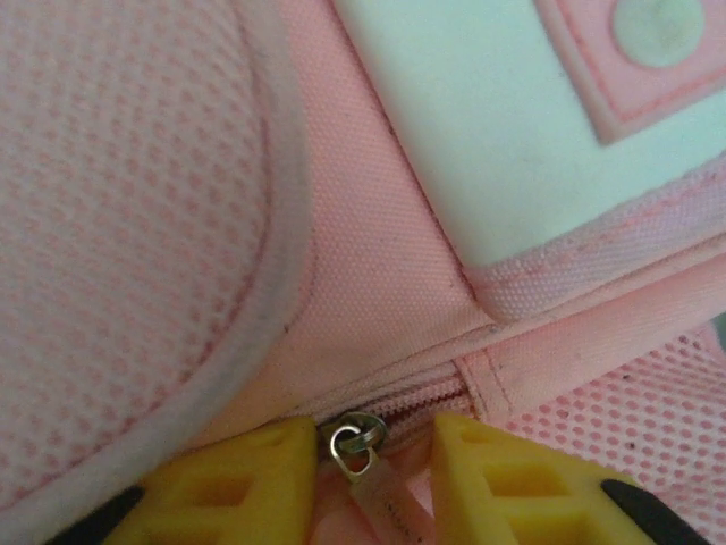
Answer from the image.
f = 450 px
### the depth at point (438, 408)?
Around 92 mm.

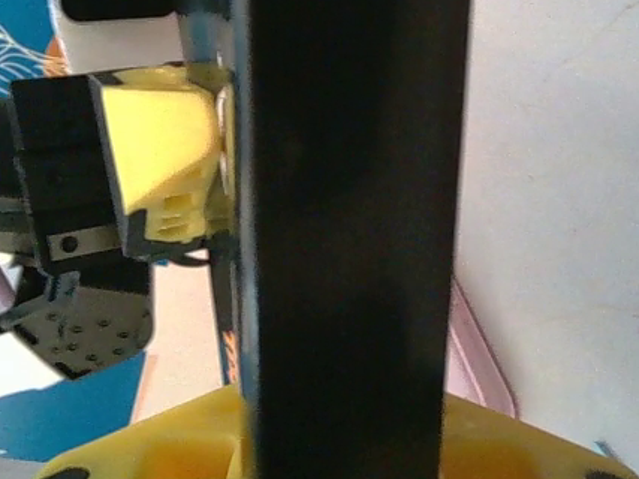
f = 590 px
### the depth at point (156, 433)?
Around 74 mm.

